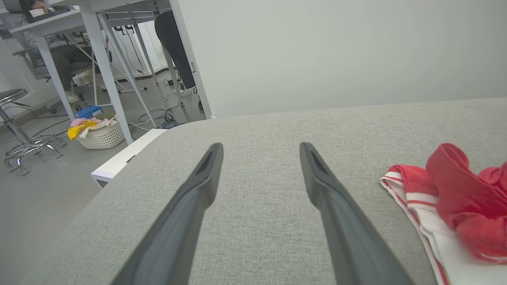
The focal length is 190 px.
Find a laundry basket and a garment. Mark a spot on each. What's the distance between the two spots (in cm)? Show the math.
Laundry basket: at (104, 137), depth ~ 119.9 cm
Garment: at (73, 132), depth ~ 114.7 cm
Offset in the image plane ~ 17.3 cm
Depth offset = 119.9 - 114.7 = 5.2 cm
Total distance = sqrt(offset in the image plane**2 + depth offset**2) = sqrt(17.3**2 + 5.2**2) = 18.1 cm
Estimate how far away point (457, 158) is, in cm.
16.4
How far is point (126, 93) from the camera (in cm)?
248.2
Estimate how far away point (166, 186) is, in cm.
30.2
